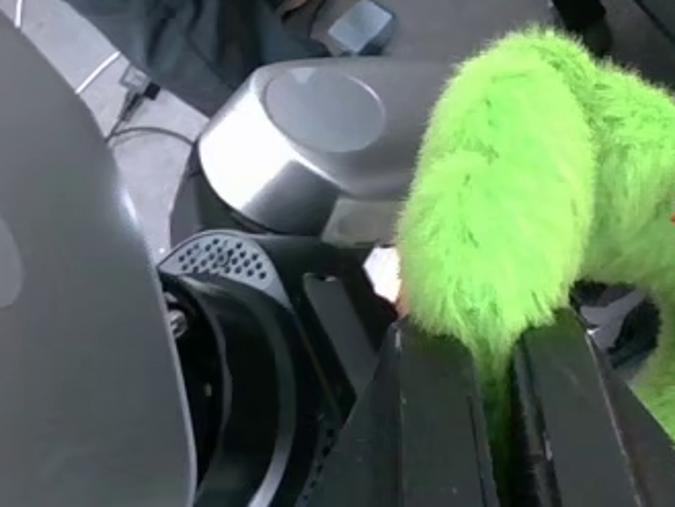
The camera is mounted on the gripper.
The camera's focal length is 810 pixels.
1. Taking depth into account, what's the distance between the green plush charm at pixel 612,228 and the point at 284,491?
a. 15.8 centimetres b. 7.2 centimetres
a
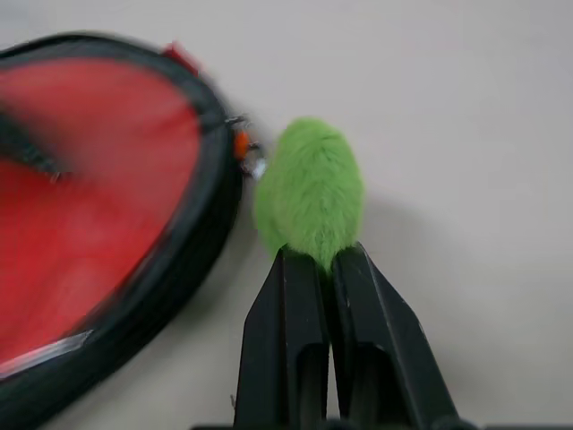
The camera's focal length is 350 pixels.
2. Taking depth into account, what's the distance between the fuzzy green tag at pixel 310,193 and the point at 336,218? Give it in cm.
0.9 centimetres
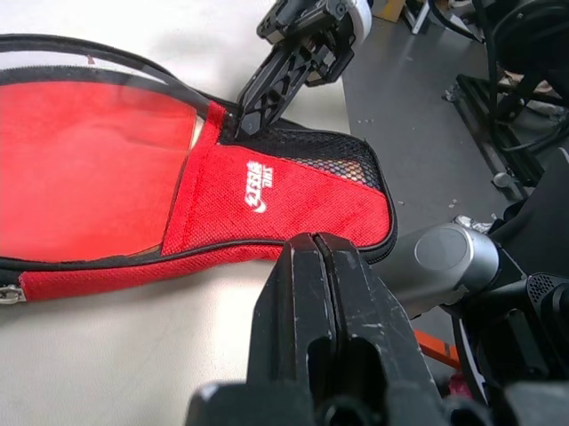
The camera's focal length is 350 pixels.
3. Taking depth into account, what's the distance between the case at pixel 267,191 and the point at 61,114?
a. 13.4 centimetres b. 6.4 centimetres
a
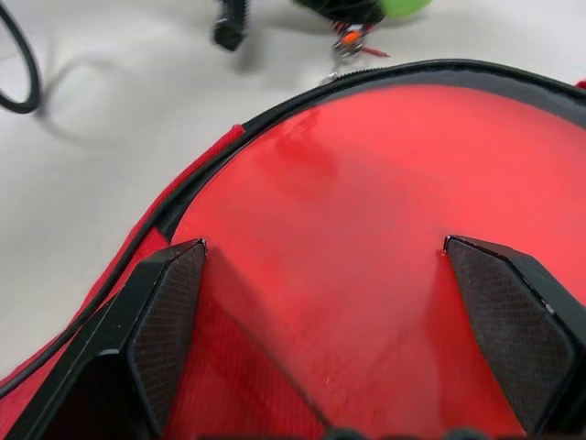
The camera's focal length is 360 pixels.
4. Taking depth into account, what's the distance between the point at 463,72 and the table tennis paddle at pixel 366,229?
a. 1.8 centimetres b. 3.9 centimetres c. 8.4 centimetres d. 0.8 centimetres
c
